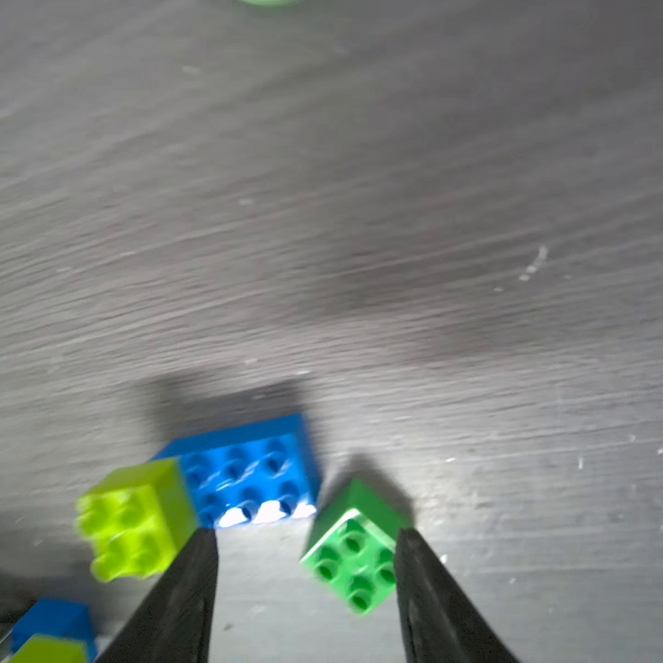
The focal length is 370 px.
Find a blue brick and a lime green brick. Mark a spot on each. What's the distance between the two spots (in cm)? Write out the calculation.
Blue brick: pixel (251, 471), depth: about 14.1 cm
Lime green brick: pixel (136, 521), depth: about 13.0 cm
Offset in the image plane: about 4.0 cm
Depth offset = 14.1 - 13.0 = 1.1 cm
Straight-line distance = sqrt(offset in the image plane^2 + depth offset^2) = sqrt(4.0^2 + 1.1^2) = 4.1 cm
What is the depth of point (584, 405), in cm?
12.9
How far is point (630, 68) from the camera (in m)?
0.108
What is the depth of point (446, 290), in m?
0.132
